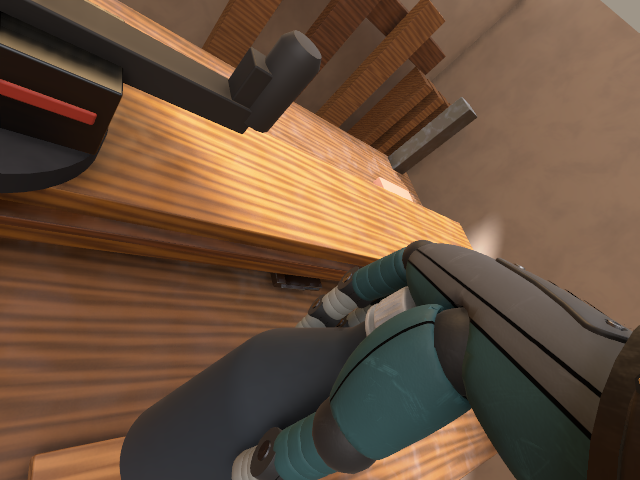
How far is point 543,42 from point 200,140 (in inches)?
75.66

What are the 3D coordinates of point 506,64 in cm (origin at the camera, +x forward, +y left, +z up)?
(177.7, -95.7, 90.1)

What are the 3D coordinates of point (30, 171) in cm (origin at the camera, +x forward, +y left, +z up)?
(25.5, 21.4, 5.1)

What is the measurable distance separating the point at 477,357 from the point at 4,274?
0.42 metres

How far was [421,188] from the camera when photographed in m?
2.01

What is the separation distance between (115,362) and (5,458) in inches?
3.95

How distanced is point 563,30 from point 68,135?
6.857 ft

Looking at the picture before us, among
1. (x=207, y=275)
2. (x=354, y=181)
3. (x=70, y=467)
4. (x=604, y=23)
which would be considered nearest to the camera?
(x=70, y=467)

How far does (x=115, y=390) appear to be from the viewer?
0.34 m

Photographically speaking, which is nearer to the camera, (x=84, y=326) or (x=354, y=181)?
(x=84, y=326)

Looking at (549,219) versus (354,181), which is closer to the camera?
(354,181)

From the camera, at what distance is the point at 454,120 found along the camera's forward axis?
1.08 metres

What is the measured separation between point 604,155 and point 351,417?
1816 mm

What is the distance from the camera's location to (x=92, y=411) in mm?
317

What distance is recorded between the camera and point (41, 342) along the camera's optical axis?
31.7cm

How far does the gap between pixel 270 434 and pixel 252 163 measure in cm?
42.3

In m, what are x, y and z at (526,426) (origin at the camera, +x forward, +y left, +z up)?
(0.052, -0.031, -0.028)

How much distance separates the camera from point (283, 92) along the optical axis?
1.042 feet

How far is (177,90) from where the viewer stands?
0.967 ft

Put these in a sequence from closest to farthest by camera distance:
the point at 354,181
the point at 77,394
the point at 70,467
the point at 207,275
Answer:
the point at 70,467 < the point at 77,394 < the point at 207,275 < the point at 354,181

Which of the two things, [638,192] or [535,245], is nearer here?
[638,192]

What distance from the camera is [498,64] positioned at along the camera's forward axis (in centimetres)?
180.7

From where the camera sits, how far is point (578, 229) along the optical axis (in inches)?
56.77
